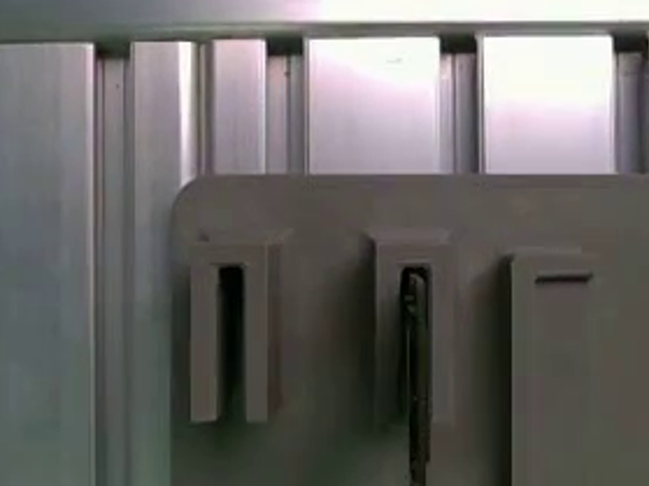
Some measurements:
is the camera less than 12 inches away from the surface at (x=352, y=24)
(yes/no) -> Yes
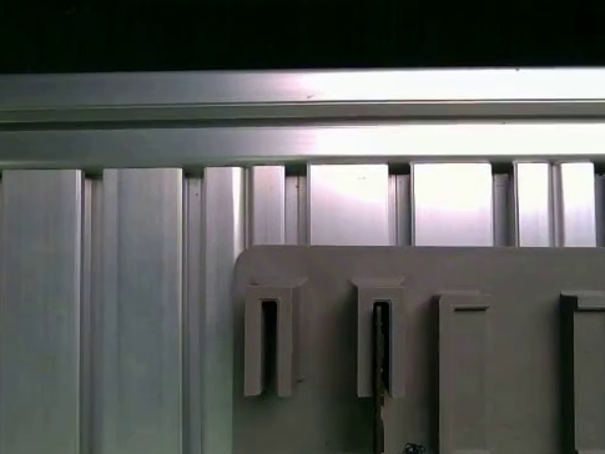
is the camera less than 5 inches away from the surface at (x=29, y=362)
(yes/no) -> No
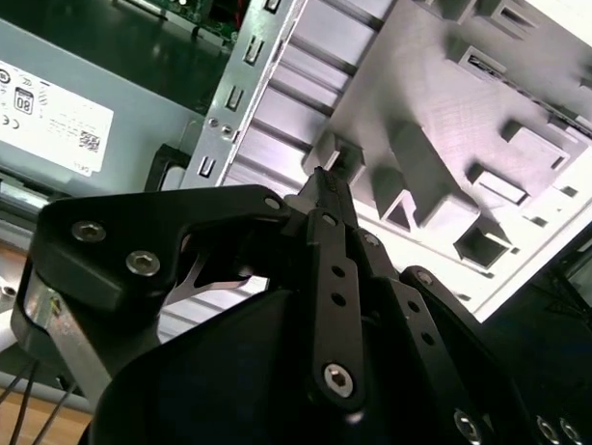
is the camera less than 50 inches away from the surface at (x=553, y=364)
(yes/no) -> No
